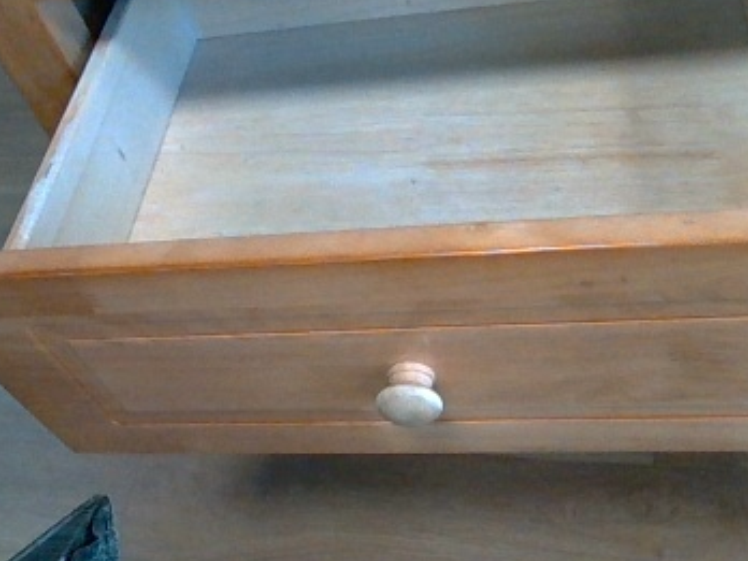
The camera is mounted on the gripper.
(1) Before the grasp: does the knob fit within a 4.2 cm grip aperture? Yes or no?
Solution: yes
